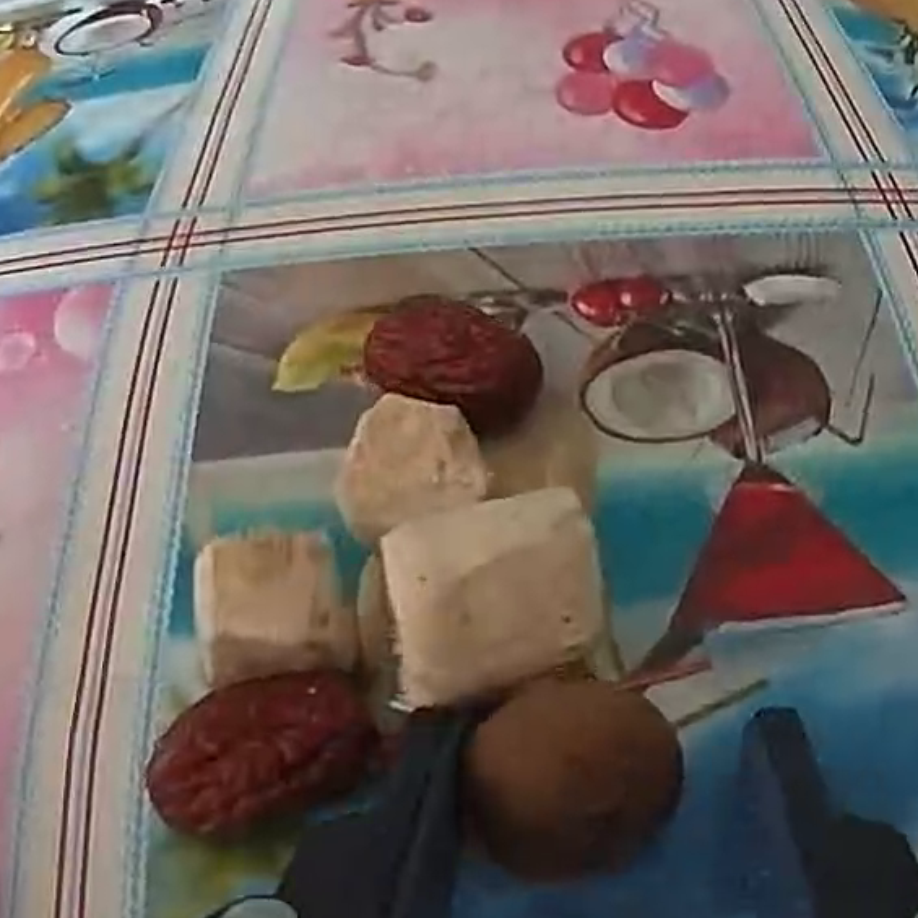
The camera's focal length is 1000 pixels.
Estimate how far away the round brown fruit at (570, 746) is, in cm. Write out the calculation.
True size ≈ 2.4 cm
Endpoints: (566, 670), (579, 879)
Apparent size = sqrt((579 - 566)^2 + (879 - 670)^2) = 209 px
Depth = focal length * true size / apparent size = 1000 * 2.4 / 209 = 11.5 cm
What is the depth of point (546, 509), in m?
0.121
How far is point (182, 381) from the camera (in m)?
0.158
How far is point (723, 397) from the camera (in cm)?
15.8
